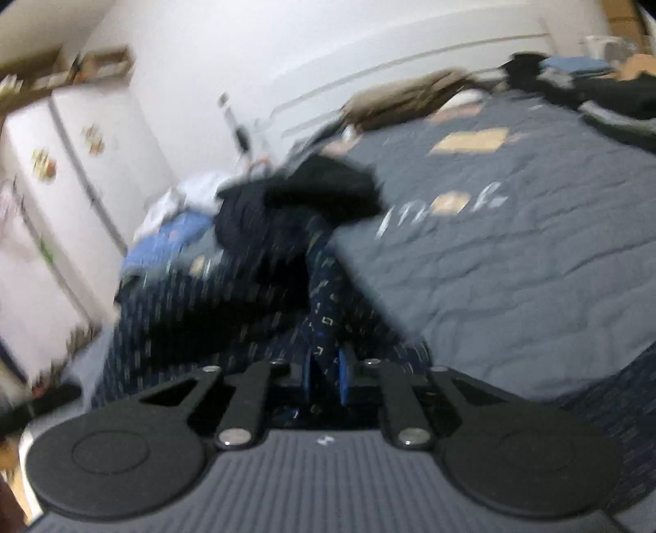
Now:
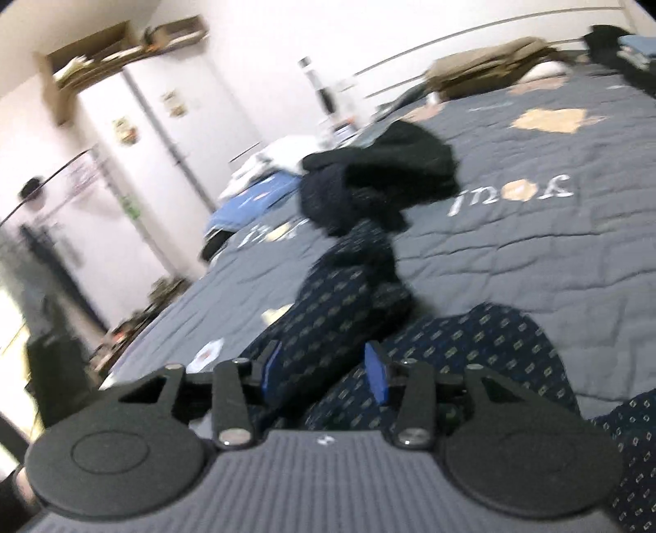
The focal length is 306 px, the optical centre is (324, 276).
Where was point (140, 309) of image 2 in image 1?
[57, 359]
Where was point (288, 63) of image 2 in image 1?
[207, 101]
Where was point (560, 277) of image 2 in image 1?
[512, 275]
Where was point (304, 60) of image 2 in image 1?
[223, 97]
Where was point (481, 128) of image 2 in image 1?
[401, 154]
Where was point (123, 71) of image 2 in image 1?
[49, 100]
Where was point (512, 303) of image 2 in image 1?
[467, 306]
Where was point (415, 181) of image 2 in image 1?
[339, 202]
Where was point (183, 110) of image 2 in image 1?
[103, 147]
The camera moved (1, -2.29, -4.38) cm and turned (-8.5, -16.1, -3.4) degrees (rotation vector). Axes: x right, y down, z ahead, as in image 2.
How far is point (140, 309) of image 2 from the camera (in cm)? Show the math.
Same point in image 1: (57, 359)
Lens distortion: too large to triangulate
Depth by eye ≈ 203.6 cm
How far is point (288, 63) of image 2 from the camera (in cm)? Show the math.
Same point in image 1: (207, 101)
Lens distortion: too large to triangulate
Depth by eye ≈ 172.4 cm
